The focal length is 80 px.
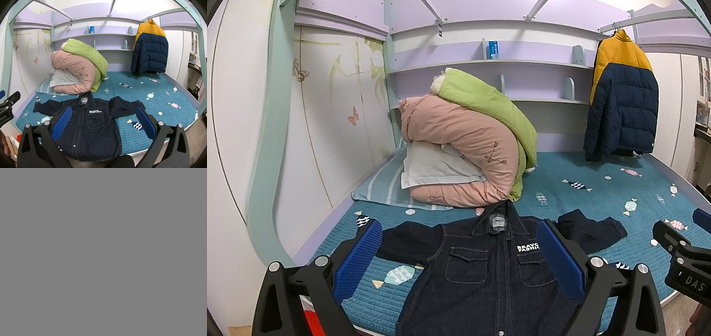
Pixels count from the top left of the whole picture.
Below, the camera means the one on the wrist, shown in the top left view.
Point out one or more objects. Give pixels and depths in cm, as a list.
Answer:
- denim jacket [90,124]: 49.0 cm

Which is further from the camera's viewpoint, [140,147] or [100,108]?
[100,108]

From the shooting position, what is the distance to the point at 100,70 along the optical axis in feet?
2.85

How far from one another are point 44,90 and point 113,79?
36.32 inches

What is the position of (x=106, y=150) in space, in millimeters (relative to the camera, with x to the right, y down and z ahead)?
(16, 360, 319)

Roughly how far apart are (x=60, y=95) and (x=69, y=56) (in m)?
0.42

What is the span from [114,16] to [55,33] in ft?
3.33

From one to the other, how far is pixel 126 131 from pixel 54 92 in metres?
0.81

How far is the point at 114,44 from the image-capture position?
110.3 cm

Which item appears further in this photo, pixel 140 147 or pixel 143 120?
pixel 140 147

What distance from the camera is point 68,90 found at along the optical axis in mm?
757

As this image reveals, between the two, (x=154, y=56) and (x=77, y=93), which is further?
(x=154, y=56)

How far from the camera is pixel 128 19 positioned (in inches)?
36.12

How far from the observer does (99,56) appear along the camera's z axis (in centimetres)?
90.0

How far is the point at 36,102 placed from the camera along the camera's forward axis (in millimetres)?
591

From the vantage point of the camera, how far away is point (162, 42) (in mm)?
748

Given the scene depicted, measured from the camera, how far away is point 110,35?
1038 mm

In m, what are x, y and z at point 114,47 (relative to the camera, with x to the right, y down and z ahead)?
(0.166, -0.566, 1.124)
